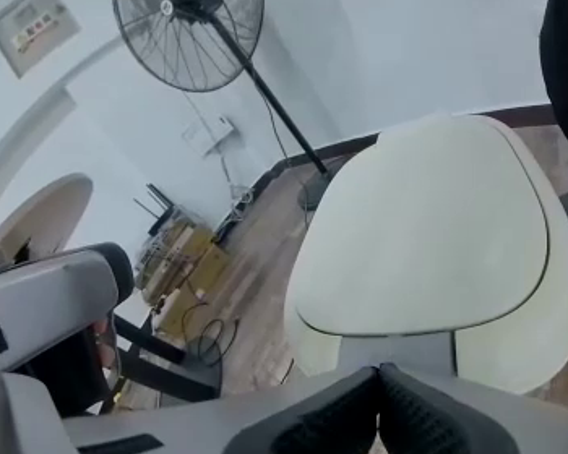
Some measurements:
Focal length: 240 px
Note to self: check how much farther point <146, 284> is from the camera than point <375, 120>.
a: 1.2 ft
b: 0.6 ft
a
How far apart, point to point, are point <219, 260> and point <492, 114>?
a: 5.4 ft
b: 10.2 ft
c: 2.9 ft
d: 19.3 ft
a
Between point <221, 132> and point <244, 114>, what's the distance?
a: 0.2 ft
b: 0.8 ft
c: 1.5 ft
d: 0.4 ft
b
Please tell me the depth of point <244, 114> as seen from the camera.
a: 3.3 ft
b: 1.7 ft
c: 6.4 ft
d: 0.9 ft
c
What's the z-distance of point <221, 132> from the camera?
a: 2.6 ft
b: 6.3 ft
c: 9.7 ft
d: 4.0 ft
b
